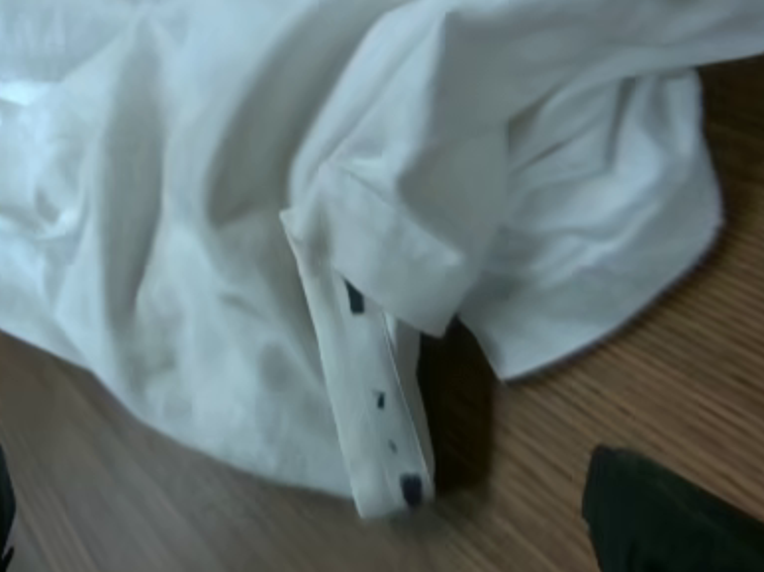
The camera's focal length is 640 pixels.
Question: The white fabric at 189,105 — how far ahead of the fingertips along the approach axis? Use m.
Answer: 0.131 m

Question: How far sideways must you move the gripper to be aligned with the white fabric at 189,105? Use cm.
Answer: left by 4.0 cm

